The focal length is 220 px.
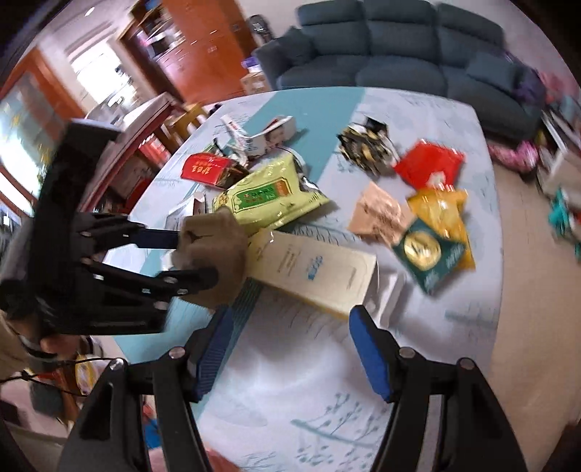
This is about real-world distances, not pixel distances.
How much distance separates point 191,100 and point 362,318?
138.25 inches

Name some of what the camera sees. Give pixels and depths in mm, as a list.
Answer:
- long cream carton [316, 272]: 175 mm
- orange-yellow bag [441, 207]: 171 mm
- brown bag [214, 254]: 174 mm

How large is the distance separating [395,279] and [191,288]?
0.544ft

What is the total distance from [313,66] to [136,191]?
157.4 cm

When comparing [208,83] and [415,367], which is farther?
[208,83]

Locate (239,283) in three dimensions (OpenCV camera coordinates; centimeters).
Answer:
(-4.3, 2.8, 18.2)

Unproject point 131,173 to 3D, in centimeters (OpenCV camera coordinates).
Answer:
(-129.4, -62.1, 138.3)

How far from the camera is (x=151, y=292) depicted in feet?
0.384

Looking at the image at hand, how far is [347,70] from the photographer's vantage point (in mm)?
1058

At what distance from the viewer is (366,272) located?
6.40 inches

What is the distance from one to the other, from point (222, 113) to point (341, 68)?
1.145 metres

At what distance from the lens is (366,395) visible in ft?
0.502

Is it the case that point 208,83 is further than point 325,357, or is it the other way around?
point 208,83

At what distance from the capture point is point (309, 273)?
177mm

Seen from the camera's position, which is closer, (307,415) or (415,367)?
(415,367)

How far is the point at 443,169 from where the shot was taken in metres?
0.216

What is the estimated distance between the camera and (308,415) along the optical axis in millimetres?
158

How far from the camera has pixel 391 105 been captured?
32.0 cm
